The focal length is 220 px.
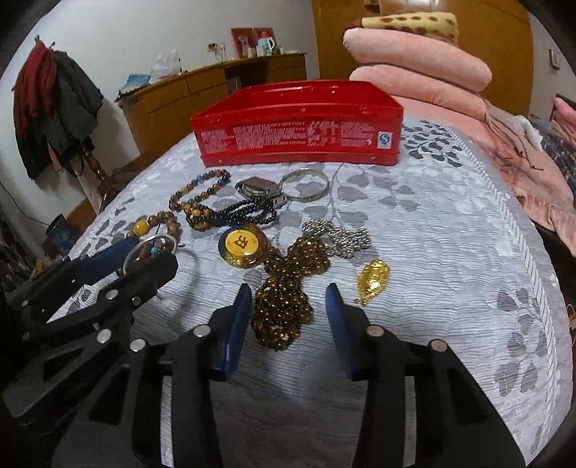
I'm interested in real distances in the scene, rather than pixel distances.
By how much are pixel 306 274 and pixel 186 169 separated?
0.231 metres

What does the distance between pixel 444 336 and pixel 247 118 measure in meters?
0.252

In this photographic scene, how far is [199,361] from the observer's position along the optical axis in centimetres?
6.1

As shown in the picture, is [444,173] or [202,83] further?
[202,83]

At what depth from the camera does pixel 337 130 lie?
0.671ft

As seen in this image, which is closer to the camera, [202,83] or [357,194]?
[357,194]

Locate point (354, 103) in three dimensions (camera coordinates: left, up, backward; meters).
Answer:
(-0.126, 0.255, -0.357)

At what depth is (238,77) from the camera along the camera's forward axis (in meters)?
1.603

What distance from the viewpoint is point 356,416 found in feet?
0.246

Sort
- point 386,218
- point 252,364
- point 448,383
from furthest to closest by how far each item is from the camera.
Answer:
point 386,218, point 252,364, point 448,383

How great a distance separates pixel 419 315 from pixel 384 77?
0.943 metres

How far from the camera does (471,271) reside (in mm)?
118

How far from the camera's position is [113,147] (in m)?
1.271

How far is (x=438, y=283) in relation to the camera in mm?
119

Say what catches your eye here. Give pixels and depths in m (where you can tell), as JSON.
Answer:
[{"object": "gold leaf-shaped pendant", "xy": [374, 280], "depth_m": 0.123}, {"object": "silver chain", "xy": [338, 234]}]

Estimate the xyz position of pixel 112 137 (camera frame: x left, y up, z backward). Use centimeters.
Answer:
(142.3, 79.6, -122.2)

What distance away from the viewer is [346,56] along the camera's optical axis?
2641 mm

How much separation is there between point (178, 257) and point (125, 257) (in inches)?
1.72
